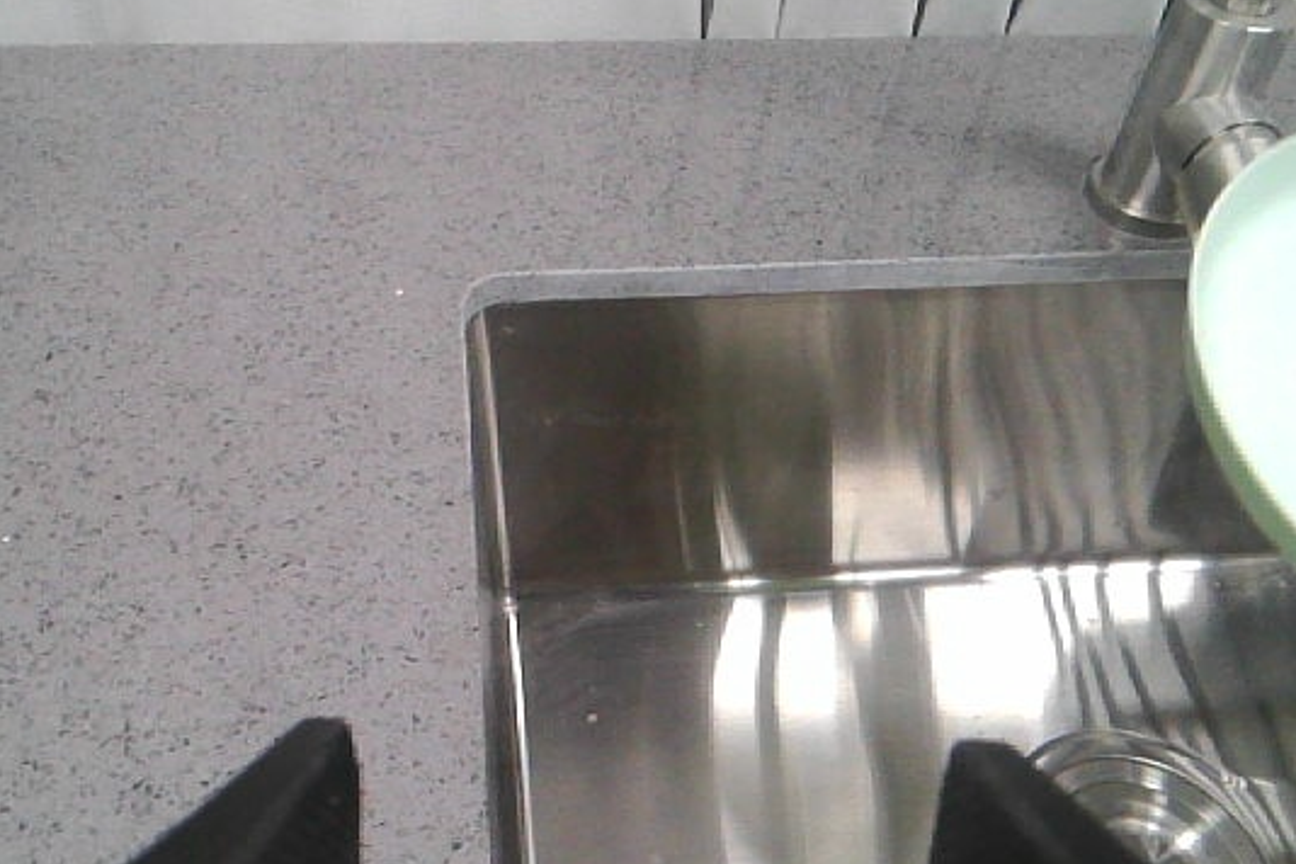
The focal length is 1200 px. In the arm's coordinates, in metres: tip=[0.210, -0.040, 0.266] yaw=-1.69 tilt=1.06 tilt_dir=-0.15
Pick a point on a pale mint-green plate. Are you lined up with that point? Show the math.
Pale mint-green plate: at (1292, 256)
Going straight down, the gripper lands: below the image
Error right in the image: about 0.230 m
Error up in the image: about 0.231 m
Image right, in the arm's axes = (cos(yaw), sin(yaw)) = (cos(-1.69), sin(-1.69)) = (-0.119, -0.993)
Image up, in the arm's axes = (-sin(yaw), cos(yaw)) = (0.993, -0.119)
Move = error right * image right + error up * image up = 0.230 * (-0.119, -0.993) + 0.231 * (0.993, -0.119) = (0.202, -0.256) m
Target = tip + move = (0.210, -0.040) + (0.202, -0.256) = (0.412, -0.296) m
Length of the move = sqrt(0.202^2 + (-0.256)^2) = 0.326 m
Lined up (within 0.02 m)? 0.326 >= 0.02, so no
